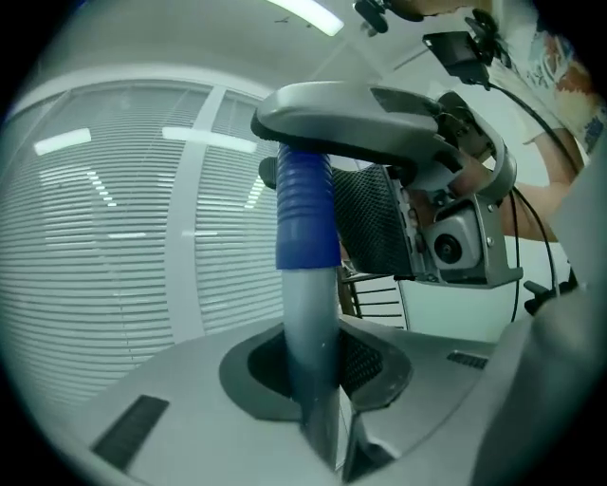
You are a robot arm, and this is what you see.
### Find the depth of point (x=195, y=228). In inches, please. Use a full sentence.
The estimated depth of point (x=195, y=228) from the camera is 15.4 inches.

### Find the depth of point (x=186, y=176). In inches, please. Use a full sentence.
The estimated depth of point (x=186, y=176) from the camera is 15.7 inches.

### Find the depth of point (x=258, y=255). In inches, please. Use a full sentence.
The estimated depth of point (x=258, y=255) from the camera is 19.5 inches.

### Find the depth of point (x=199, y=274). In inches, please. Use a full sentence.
The estimated depth of point (x=199, y=274) from the camera is 14.3 inches.

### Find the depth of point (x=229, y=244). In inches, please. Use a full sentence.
The estimated depth of point (x=229, y=244) from the camera is 17.6 inches.

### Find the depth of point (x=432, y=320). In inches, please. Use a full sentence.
The estimated depth of point (x=432, y=320) from the camera is 36.8 inches.

